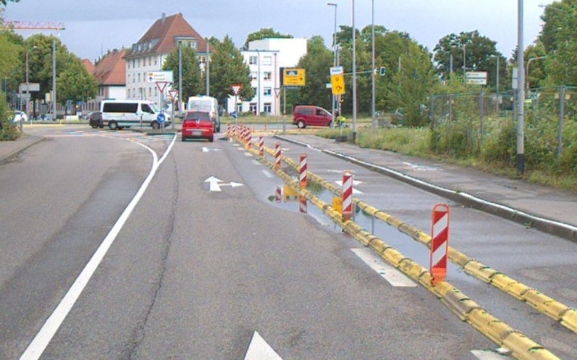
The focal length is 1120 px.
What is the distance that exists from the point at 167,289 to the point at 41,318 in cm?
155

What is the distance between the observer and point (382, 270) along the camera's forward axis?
10784 mm

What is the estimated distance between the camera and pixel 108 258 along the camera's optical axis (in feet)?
36.7

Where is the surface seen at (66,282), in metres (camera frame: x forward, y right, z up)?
(9.63, -1.93, -0.86)

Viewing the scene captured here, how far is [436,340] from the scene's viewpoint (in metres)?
7.49

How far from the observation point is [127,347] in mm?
6965

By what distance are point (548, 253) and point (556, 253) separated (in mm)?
92

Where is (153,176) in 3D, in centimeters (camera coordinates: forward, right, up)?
(2472, -301, 8)

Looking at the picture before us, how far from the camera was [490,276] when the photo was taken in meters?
10.5

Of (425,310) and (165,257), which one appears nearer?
(425,310)

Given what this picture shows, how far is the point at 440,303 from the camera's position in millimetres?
9020

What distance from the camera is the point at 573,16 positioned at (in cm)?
4342

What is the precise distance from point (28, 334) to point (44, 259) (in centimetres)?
376

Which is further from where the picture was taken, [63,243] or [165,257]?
[63,243]

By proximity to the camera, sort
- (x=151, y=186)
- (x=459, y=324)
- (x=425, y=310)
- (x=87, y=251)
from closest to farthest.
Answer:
(x=459, y=324) → (x=425, y=310) → (x=87, y=251) → (x=151, y=186)

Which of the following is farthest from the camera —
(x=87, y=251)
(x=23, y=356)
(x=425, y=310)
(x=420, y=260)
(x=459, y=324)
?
(x=87, y=251)

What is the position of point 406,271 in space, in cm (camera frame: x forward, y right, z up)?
(1082, 112, -83)

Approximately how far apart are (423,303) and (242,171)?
1813cm

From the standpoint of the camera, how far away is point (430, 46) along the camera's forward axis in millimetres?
77749

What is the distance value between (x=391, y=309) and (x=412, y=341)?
4.36 feet

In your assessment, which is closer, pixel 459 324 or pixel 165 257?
pixel 459 324

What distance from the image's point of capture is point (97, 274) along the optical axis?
1015cm

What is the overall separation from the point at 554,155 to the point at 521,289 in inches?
616
